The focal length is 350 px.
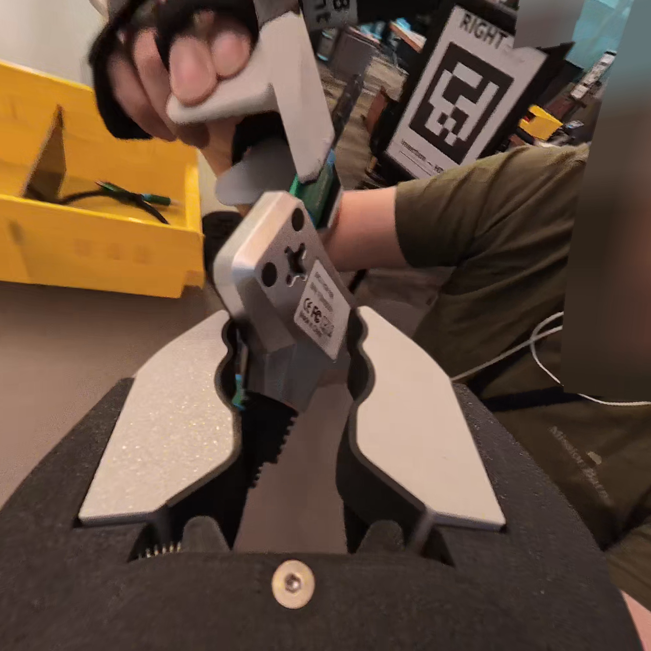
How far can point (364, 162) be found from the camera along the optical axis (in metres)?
2.732

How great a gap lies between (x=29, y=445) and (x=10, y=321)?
11.7cm

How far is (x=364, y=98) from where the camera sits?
378.5 centimetres

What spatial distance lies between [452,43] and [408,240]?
495 mm

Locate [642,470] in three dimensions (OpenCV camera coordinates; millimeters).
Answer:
(249, 116, 298)

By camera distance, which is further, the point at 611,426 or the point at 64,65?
the point at 64,65

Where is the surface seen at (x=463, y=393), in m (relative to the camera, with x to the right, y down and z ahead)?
(0.034, 0.017, 0.092)

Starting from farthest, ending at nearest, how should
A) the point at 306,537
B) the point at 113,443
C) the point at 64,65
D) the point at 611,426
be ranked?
the point at 64,65, the point at 611,426, the point at 306,537, the point at 113,443

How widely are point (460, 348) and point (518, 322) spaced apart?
70mm

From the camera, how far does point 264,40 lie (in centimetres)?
12.4

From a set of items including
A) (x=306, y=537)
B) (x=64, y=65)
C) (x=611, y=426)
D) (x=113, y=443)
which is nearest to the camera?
(x=113, y=443)

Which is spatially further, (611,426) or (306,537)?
(611,426)

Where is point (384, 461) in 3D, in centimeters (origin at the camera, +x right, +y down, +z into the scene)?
(1.1, 2.8, 7.2)

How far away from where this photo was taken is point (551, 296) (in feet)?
1.275

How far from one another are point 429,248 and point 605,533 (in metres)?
0.316

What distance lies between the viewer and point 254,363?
0.123 m

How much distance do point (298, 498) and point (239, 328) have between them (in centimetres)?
23.6

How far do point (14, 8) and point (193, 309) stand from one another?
0.836 m

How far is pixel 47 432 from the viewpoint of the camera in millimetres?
246

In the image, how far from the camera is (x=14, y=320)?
0.284 meters

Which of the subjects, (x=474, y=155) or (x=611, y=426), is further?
(x=474, y=155)

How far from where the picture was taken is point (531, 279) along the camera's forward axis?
400 millimetres

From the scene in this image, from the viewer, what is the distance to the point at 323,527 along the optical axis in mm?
293
